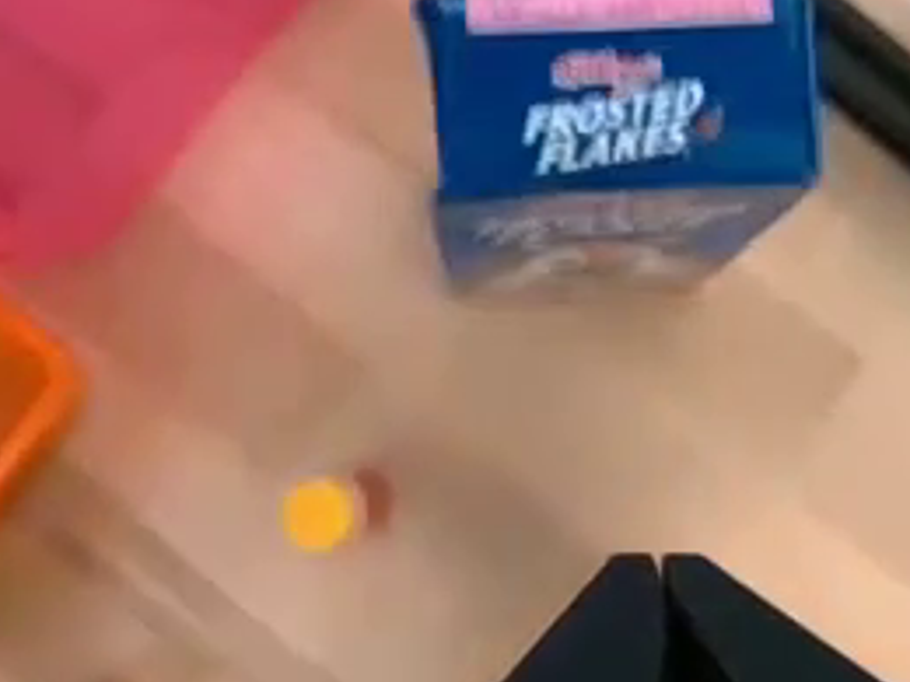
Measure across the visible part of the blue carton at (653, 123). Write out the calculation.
Real size ≈ 6.6 cm
Edges: (439, 141), (816, 111)
Size in pixels = √((816 − 439)² + (141 − 111)²) = 378 px
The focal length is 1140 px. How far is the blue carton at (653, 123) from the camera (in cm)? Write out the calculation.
Distance = focal length × real size ÷ size in pixels = 1140 × 6.6 ÷ 378 = 19.9 cm
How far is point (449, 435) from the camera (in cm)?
32.2
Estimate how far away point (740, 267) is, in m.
0.327
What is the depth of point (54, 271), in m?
0.319
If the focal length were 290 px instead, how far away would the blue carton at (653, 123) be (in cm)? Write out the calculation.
Distance = focal length × real size ÷ size in pixels = 290 × 6.6 ÷ 378 = 5.1 cm
